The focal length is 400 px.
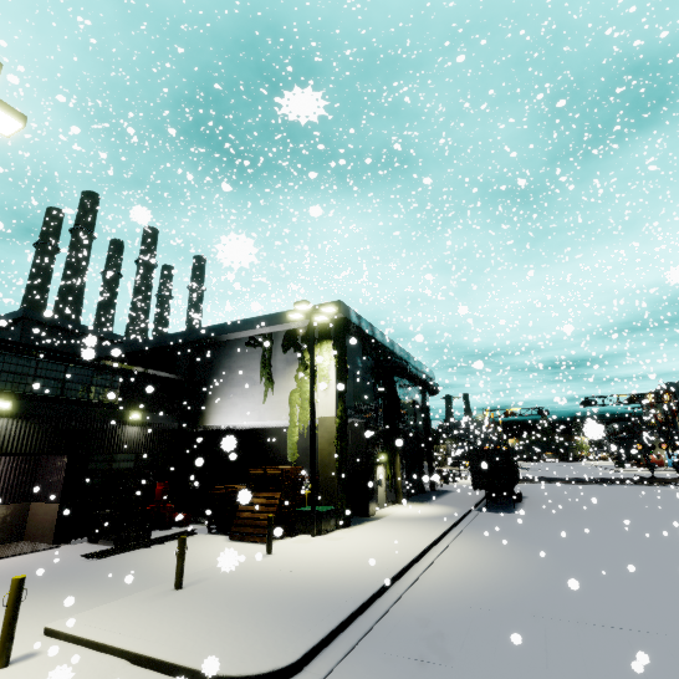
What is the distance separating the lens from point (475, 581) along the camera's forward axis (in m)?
11.6

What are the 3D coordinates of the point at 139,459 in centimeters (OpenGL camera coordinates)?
(-1022, -609, -2014)

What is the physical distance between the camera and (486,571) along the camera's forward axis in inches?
496

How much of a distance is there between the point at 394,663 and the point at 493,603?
3934 millimetres

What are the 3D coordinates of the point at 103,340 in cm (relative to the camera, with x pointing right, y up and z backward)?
(-2478, -4, -4073)

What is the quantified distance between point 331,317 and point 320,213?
16335 millimetres

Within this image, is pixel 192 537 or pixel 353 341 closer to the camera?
pixel 353 341

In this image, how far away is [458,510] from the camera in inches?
934

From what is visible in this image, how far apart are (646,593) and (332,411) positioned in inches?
486

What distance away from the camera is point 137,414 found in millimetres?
19929

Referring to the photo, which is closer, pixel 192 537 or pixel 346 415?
pixel 192 537

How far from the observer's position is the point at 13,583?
7.00m

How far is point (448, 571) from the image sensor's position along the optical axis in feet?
41.4

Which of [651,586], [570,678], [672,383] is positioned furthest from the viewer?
[672,383]

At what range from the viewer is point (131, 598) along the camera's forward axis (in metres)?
9.54

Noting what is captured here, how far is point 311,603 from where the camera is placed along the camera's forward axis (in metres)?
9.19

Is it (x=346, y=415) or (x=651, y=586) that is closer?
(x=651, y=586)

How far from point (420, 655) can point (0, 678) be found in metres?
6.95

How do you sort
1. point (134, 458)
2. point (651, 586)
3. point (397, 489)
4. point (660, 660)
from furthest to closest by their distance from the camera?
point (397, 489), point (134, 458), point (651, 586), point (660, 660)

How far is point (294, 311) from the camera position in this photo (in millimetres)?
19163

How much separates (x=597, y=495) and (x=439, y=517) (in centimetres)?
1995

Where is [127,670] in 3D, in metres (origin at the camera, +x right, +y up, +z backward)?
(-3.54, -5.49, -6.71)

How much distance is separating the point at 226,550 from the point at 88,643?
26.3ft
